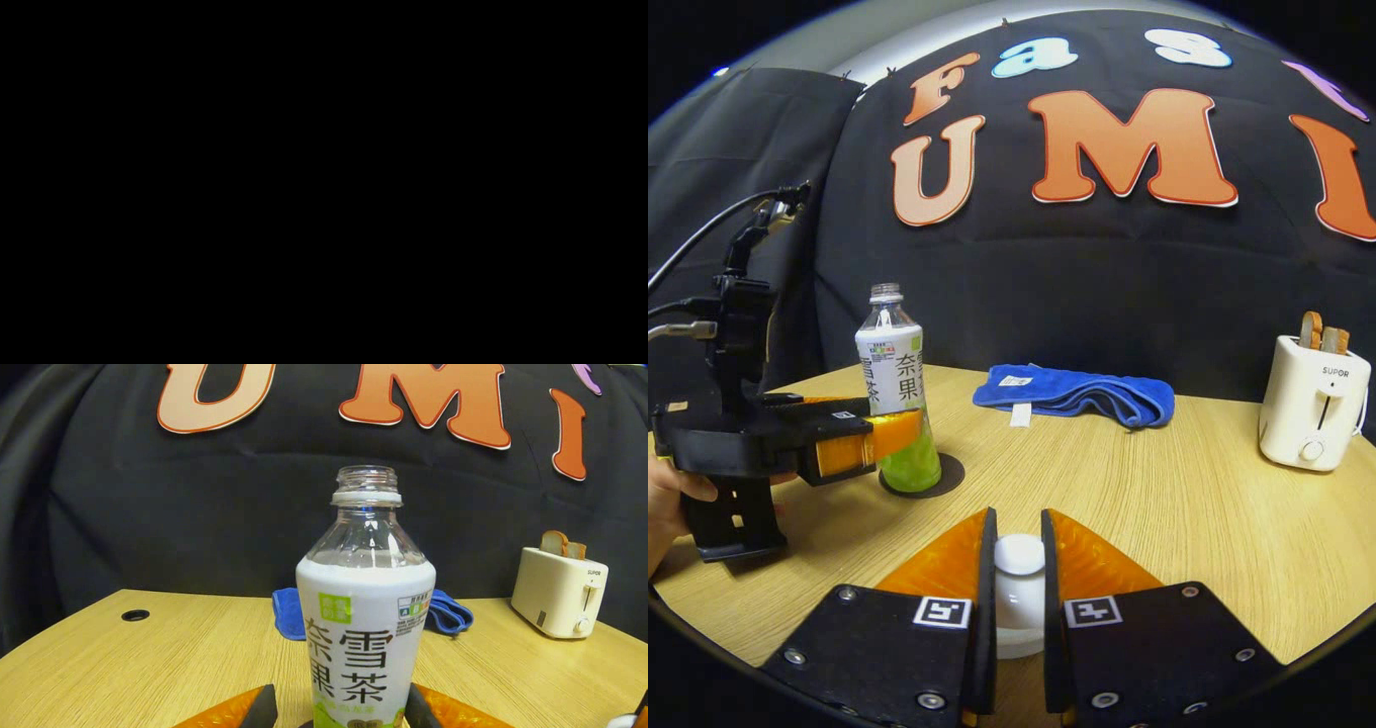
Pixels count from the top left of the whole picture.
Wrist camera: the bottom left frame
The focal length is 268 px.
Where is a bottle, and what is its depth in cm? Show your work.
Position in the image: (364, 663)
Opposite edges: (304, 625), (423, 625)
Size in the image = 423 - 304 = 119 px
Physical size ≈ 4.7 cm
Distance = focal length × physical size / size in the image = 268 × 4.7 / 119 = 10.6 cm
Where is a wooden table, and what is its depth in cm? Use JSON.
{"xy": [153, 663], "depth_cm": 25.2}
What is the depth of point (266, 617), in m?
0.425
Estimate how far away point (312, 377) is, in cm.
37.3
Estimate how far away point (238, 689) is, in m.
0.238
